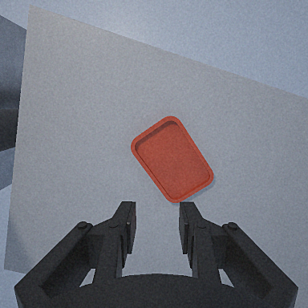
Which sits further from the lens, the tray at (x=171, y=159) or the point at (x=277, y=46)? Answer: the point at (x=277, y=46)
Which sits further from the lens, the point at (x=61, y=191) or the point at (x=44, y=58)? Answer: the point at (x=61, y=191)
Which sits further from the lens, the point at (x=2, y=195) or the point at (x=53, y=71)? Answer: the point at (x=2, y=195)
